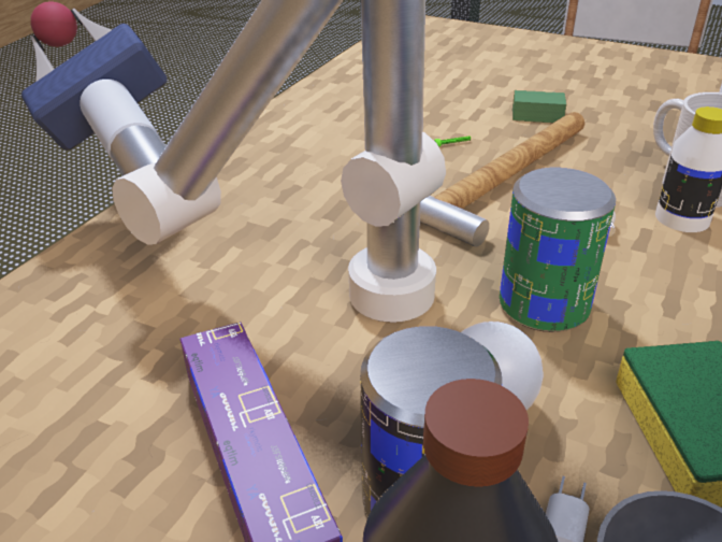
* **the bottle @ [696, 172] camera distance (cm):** 63.6
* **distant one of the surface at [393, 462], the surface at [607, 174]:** surface at [607, 174]
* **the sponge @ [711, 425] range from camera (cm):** 43.5
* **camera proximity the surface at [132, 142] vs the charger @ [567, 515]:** charger @ [567, 515]
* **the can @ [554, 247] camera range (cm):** 50.8
